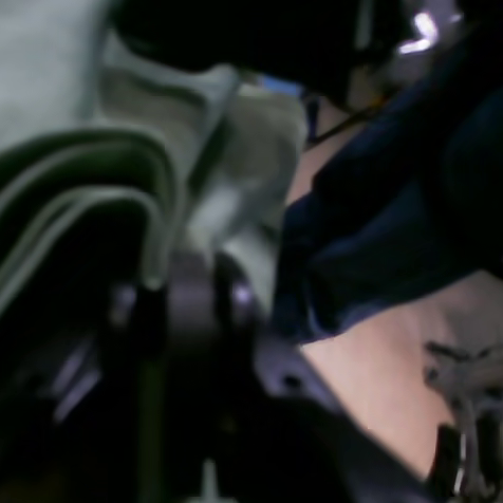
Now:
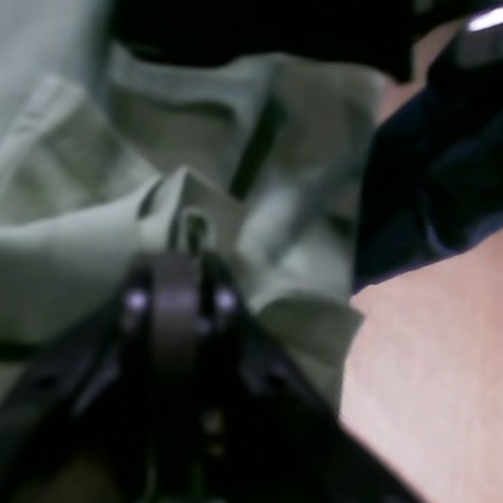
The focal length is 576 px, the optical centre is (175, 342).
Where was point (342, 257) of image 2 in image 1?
[269, 255]
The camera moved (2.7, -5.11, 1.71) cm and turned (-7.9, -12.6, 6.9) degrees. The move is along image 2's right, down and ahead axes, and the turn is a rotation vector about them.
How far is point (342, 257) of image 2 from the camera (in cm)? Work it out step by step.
In image 1: (269, 255)
Lens distortion: small
Corrected for the turn = (269, 255) rotated by (7.9, 12.6, -6.9) degrees = (394, 143)
Parallax in y = 143 - 257 = -114 px
Pixels from centre = 143 - 342 = -199 px
Depth = (focal length × move down - pixels from centre × move ahead) / parallax = (576 × (-5.11) - (-199) × 1.71) / (-114) = (-2943.36 - (-340.29)) / (-114) = -2603.07 / (-114) = 22.8 cm
